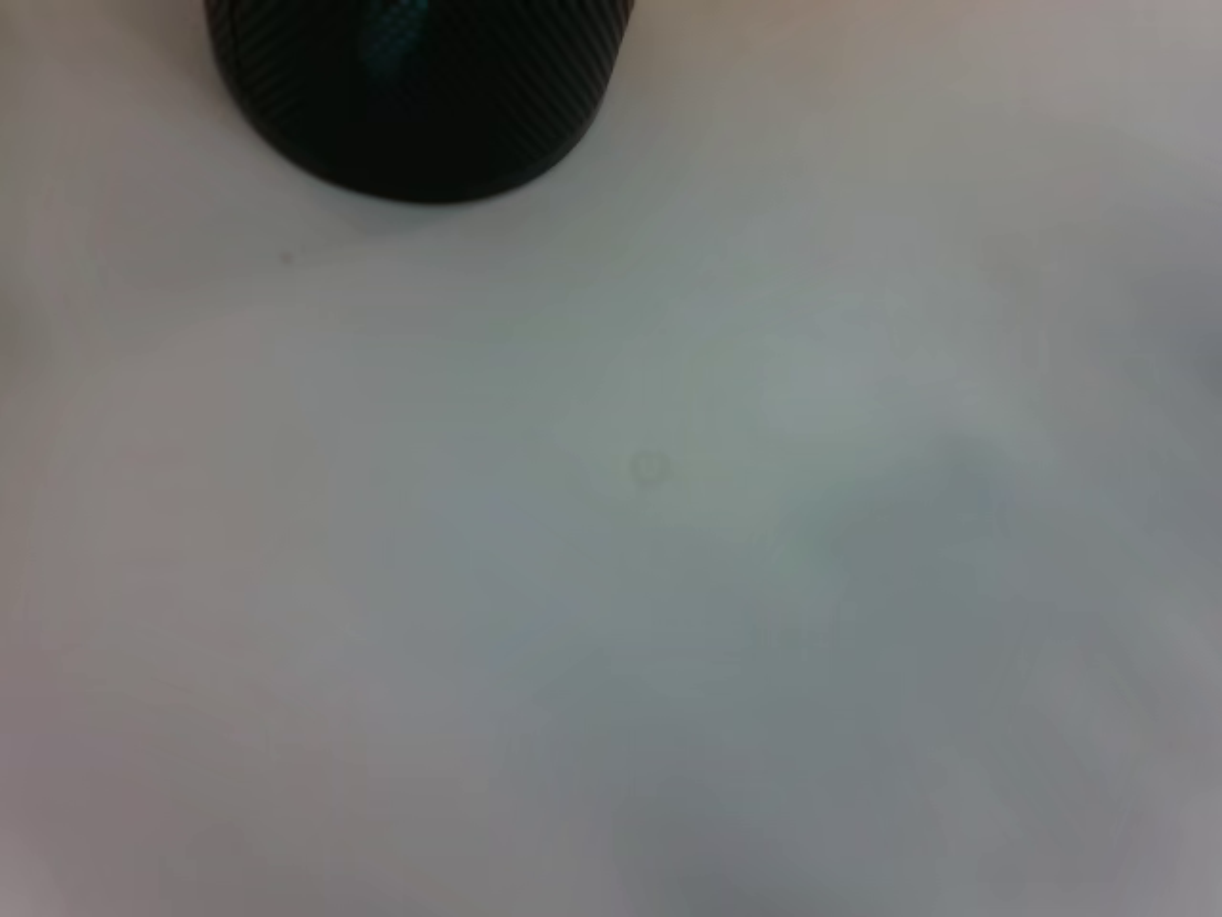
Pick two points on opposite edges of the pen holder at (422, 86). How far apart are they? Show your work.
Physical size: about 6.8 cm
Opposite edges: (235, 101), (602, 101)
Size in pixels = 602 - 235 = 367 px
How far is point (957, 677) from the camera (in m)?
0.214
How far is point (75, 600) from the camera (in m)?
0.189
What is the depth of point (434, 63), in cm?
18.6
